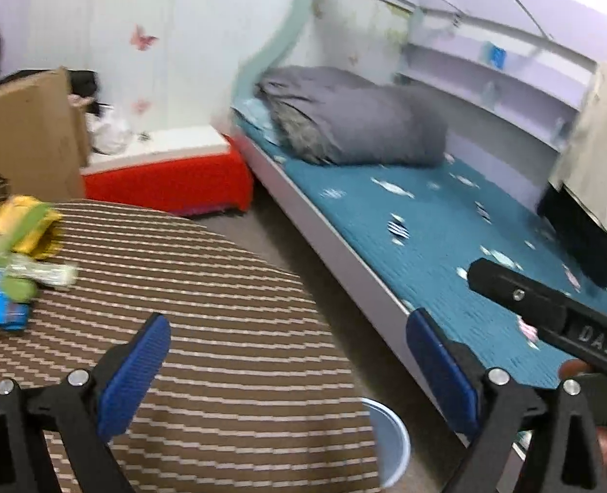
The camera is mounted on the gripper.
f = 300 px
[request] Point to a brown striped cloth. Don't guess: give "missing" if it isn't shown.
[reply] x=206, y=343
